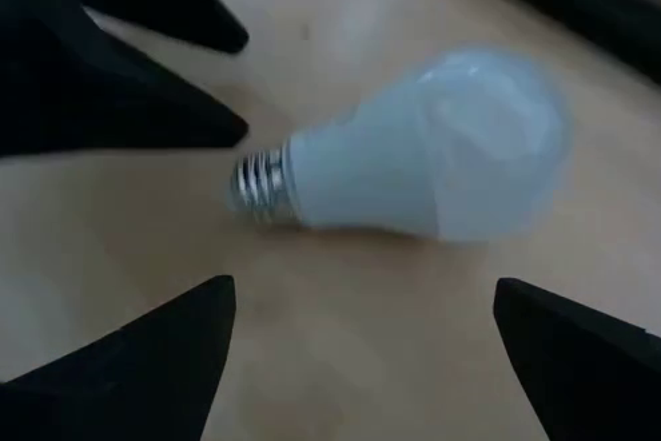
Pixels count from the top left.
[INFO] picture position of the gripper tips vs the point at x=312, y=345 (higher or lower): higher
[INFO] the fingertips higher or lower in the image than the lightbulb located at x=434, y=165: lower
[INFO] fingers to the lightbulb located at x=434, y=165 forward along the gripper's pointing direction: 1.4 centimetres
